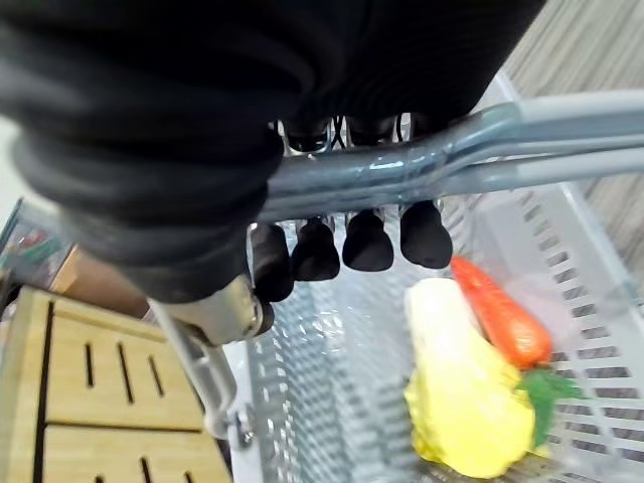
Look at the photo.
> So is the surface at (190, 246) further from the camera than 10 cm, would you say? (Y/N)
N.
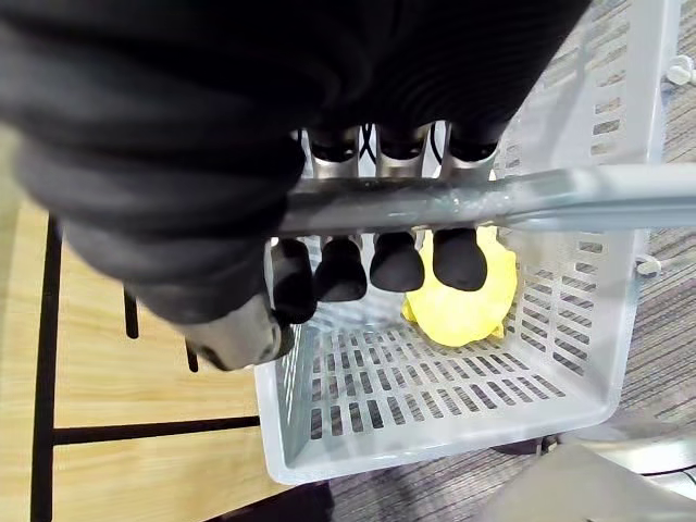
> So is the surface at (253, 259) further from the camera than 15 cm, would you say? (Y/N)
N.
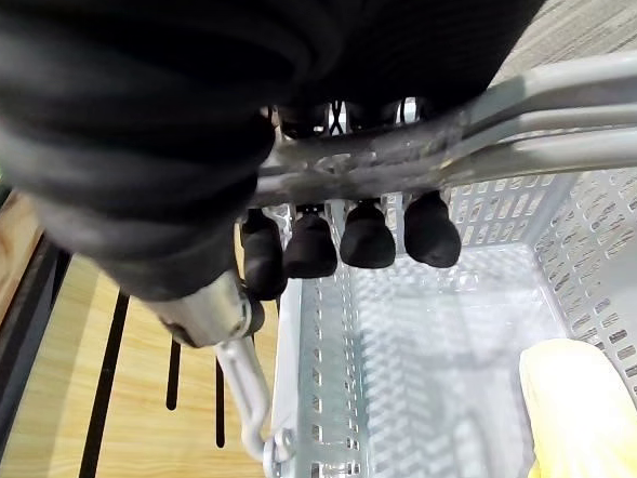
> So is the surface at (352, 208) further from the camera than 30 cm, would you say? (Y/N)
N.
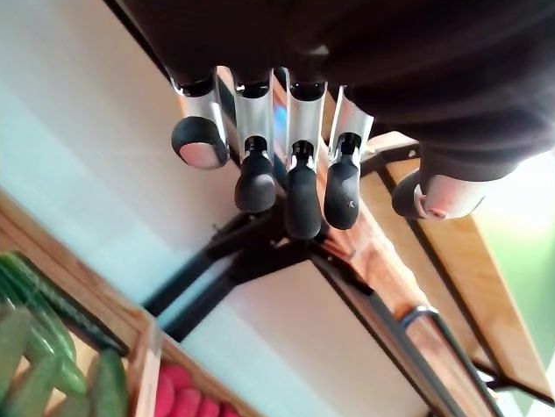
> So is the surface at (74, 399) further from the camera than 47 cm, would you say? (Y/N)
N.
